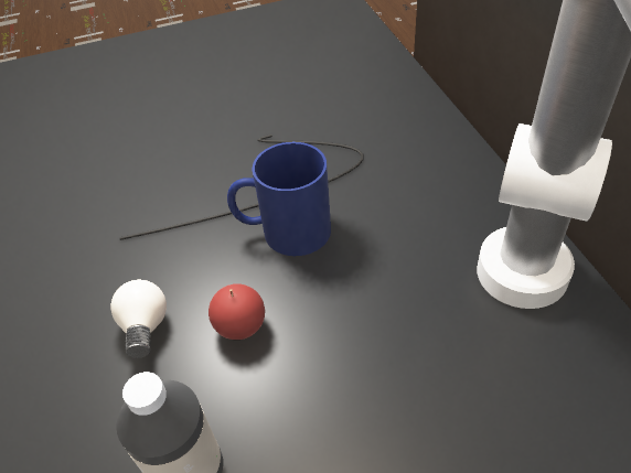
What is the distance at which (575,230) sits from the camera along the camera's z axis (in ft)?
3.204

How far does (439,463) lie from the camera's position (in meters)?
0.549

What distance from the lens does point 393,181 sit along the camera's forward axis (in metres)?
0.819

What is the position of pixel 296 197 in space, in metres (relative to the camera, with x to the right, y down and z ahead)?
(-0.021, -0.043, 0.667)

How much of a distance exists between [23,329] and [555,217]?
59.3 cm

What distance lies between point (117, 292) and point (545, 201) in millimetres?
447

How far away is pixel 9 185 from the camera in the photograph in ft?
2.843

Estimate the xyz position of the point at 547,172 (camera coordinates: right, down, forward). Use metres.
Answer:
(0.211, -0.058, 0.546)

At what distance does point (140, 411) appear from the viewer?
1.467 ft

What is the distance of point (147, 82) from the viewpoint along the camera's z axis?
1.031 metres

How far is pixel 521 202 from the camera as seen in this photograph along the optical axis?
0.575 m

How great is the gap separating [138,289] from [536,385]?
16.76 inches

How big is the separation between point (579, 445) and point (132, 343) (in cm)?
44.9

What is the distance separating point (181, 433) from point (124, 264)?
333 mm

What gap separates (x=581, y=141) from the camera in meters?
0.511

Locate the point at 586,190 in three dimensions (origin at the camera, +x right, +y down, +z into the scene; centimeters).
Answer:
(24.2, -4.1, 53.7)

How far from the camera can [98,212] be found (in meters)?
0.816
